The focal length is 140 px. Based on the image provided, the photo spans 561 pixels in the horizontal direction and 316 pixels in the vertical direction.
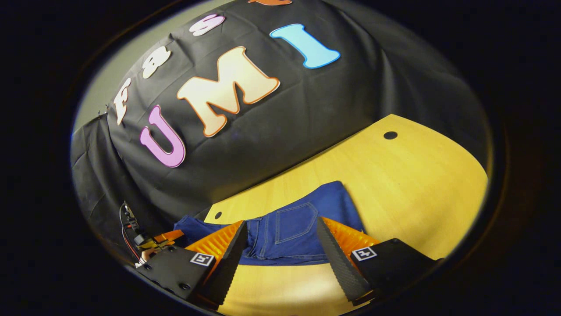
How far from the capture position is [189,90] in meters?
0.391

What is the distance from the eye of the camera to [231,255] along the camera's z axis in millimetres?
81

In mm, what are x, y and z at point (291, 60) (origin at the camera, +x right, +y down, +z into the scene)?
(38, -403, 373)

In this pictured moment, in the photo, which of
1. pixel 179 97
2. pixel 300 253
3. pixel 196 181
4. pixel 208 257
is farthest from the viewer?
pixel 196 181

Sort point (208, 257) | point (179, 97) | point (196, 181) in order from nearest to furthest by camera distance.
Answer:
point (208, 257) → point (179, 97) → point (196, 181)

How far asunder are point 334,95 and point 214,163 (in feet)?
1.864

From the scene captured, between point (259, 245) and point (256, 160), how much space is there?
0.366m

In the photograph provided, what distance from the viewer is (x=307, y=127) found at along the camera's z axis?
0.499 m

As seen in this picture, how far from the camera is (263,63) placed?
378 mm

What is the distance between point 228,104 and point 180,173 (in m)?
0.420

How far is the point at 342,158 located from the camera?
44.2 centimetres

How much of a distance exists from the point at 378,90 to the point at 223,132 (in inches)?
26.39

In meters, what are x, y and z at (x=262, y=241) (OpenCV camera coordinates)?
(-0.046, 0.232, 0.306)

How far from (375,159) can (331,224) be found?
319 millimetres

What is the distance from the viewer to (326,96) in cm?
43.8

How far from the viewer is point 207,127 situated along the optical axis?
470mm

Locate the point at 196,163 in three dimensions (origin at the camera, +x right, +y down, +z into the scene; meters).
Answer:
(-0.374, 0.009, 0.540)

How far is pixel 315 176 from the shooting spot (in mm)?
450

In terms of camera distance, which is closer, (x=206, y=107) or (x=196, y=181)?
(x=206, y=107)

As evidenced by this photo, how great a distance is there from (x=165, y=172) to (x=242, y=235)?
640 mm

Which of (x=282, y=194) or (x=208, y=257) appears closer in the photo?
(x=208, y=257)

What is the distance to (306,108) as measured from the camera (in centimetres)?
46.1

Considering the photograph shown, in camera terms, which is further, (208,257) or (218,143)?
(218,143)
